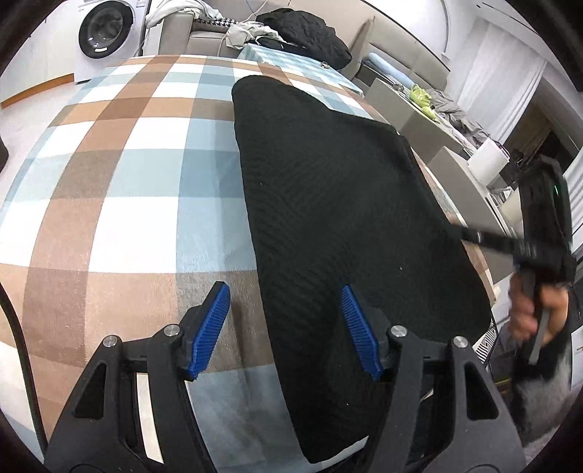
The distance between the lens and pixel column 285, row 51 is 51.9 in.
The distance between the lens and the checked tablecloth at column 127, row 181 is 6.4 in.
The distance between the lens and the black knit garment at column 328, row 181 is 7.4 in.
